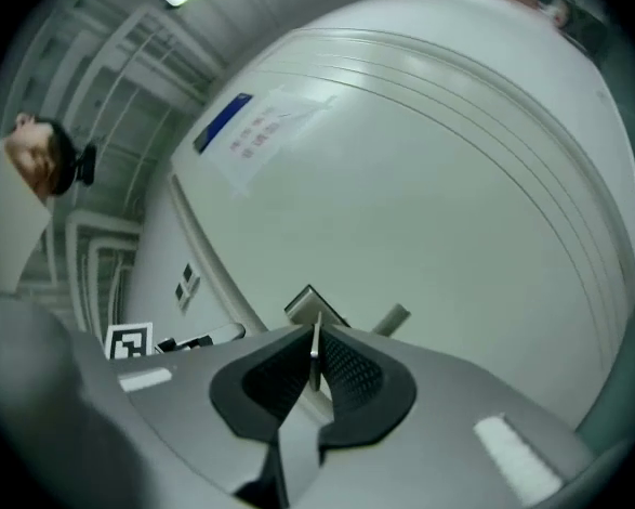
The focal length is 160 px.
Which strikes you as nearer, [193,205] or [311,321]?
[311,321]

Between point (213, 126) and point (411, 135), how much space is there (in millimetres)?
631

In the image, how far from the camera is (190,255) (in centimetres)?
49.9

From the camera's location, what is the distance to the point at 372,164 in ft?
0.89

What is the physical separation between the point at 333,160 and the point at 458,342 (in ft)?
1.32

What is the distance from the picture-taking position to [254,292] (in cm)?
32.3

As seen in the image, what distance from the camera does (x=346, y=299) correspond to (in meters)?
0.27

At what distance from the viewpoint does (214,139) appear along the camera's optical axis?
0.41 m

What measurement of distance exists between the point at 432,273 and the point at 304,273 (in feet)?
0.72

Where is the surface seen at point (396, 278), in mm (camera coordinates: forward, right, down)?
(250, 128, 41)

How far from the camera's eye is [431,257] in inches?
9.26

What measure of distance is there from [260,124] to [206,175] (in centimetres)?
22.2

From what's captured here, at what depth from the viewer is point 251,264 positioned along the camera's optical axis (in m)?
0.33

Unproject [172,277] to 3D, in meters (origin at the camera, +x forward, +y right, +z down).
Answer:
(0.548, -0.600, 0.105)

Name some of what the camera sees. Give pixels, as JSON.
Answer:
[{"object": "key", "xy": [314, 347]}]

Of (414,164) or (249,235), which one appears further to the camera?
(249,235)

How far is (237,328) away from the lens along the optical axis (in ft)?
0.74

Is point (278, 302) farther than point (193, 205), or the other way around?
point (193, 205)
